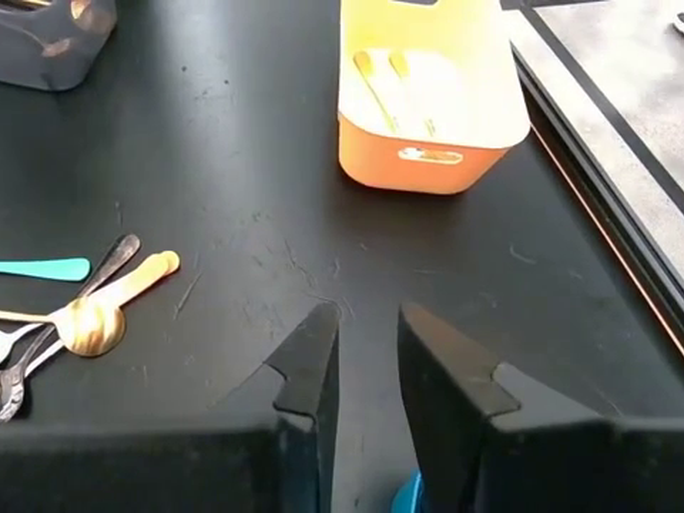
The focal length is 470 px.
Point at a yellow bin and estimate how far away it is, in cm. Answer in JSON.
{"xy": [431, 101], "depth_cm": 46.2}
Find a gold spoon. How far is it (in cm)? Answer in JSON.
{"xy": [89, 321], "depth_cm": 31.2}
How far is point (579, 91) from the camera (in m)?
1.689
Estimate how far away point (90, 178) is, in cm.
38.6
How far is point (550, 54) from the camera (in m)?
1.784
